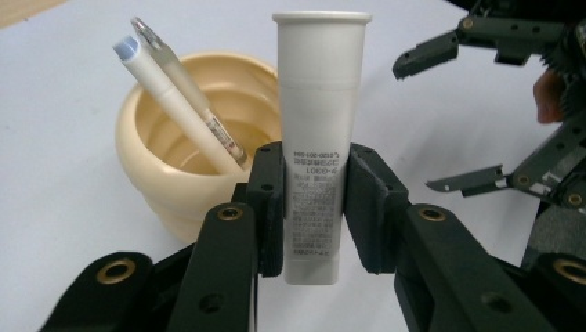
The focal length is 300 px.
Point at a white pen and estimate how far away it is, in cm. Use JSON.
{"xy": [137, 60], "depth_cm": 13.5}
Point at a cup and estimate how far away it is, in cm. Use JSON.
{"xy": [177, 181], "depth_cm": 13.2}
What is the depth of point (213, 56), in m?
0.169
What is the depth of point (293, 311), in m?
0.198
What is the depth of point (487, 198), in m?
0.267
